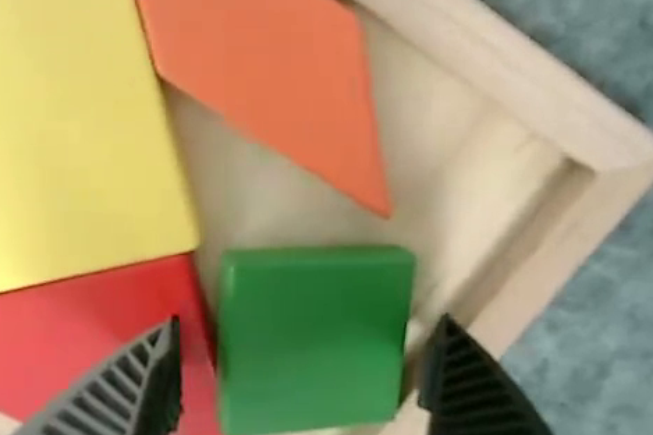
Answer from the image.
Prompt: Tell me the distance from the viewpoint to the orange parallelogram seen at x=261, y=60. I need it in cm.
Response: 10.4 centimetres

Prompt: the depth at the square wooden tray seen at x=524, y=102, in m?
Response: 0.108 metres

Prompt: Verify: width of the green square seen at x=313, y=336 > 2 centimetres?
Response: Yes

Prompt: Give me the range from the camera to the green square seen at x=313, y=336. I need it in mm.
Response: 118 millimetres

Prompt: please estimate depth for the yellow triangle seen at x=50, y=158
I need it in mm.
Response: 110 millimetres

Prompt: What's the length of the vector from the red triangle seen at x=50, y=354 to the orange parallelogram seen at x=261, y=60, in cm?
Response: 6.8 centimetres

